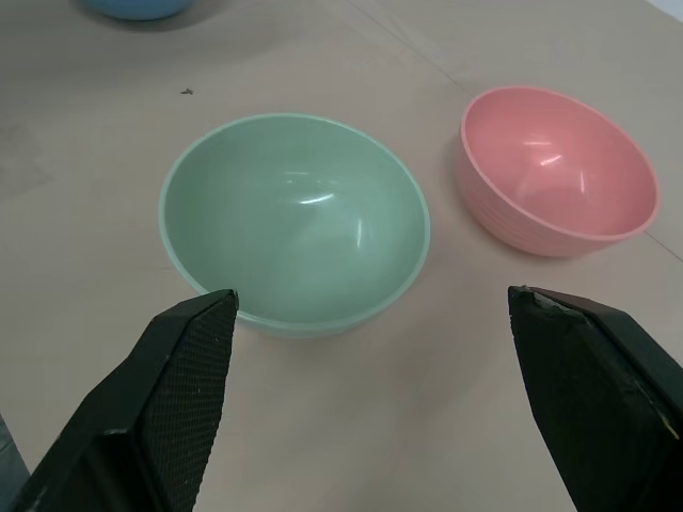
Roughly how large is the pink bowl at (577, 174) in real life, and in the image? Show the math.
Actual size ~ 13.2 cm
Edges: (458, 165), (656, 180)
Size in the image = sqrt((656 - 458)**2 + (180 - 165)**2) = 199 px
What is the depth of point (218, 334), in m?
0.089
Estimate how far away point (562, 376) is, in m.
0.076
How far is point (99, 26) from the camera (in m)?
0.325
